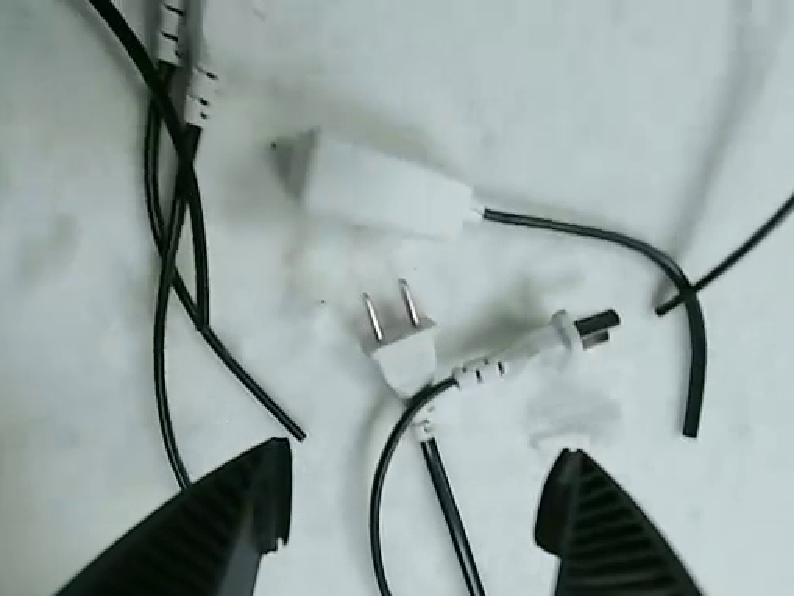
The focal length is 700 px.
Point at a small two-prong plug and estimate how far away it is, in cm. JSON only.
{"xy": [401, 350], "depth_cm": 21.7}
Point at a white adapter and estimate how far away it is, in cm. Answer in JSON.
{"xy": [350, 183], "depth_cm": 18.8}
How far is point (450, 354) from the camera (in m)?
0.232
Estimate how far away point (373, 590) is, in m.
0.248
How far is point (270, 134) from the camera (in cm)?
21.3
